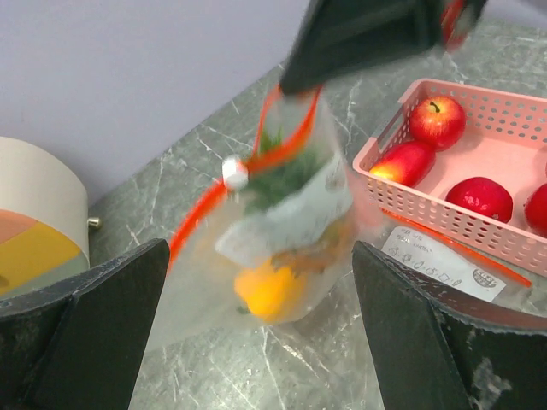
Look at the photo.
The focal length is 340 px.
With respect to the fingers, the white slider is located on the left.
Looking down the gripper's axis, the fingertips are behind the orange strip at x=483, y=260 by 5 inches.
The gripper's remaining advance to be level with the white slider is 3 inches.
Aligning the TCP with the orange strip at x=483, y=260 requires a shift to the right.
